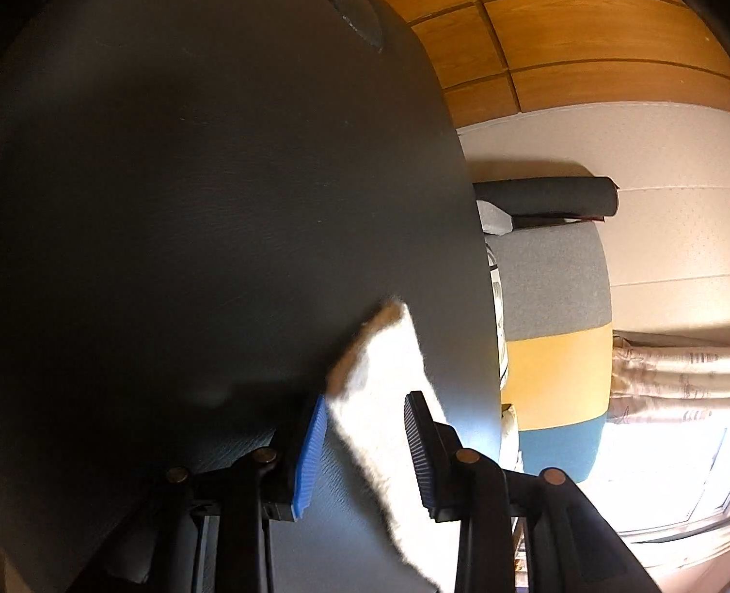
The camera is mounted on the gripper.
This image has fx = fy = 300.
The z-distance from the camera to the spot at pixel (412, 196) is 24.6 centimeters.
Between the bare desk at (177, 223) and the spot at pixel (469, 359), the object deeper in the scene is the spot at pixel (469, 359).
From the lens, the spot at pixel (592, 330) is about 82.0 centimeters away.
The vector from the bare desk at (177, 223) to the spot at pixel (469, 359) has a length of 30.8 centimeters.
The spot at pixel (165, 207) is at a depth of 8.4 centimeters.
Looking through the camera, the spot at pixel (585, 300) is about 82.5 centimeters away.
